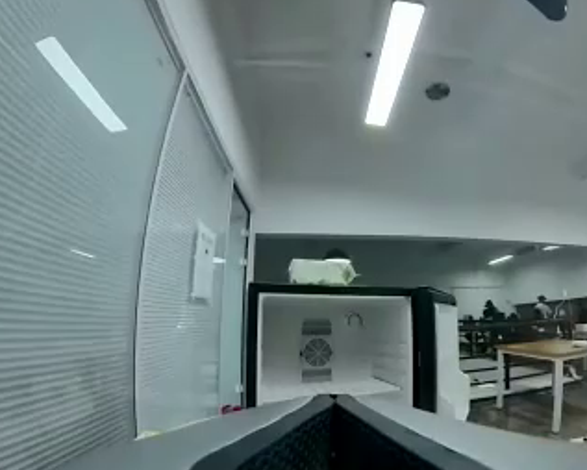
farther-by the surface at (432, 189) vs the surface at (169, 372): 2.20 m
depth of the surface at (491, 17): 1.90 m
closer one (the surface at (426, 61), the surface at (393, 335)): the surface at (393, 335)
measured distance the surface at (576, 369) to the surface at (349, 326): 4.51 m
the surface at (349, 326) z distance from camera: 0.82 m
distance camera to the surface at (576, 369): 2.55 m
